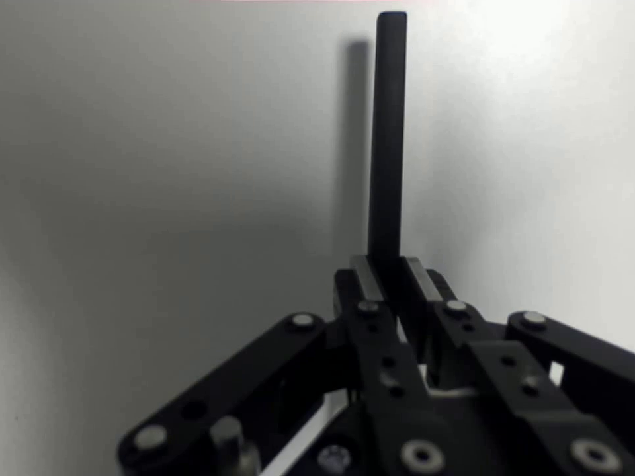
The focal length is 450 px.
What is the true 3D distance from the surface at 380,192 to the surface at 146,438? No need to be exact. Tell me briefly.
Around 11cm.
What distance separates the surface at 146,438 from the camera? No need to be exact. Answer in a sentence.
I'd say 8cm.
depth from camera for the surface at 380,192
No need to be exact. Answer in a sentence.
The depth is 17cm.
If you stretched a string from the surface at 125,73 straight to the surface at 579,61, how long would it be? No need to be exact. Tell me briefly.
17cm or so.
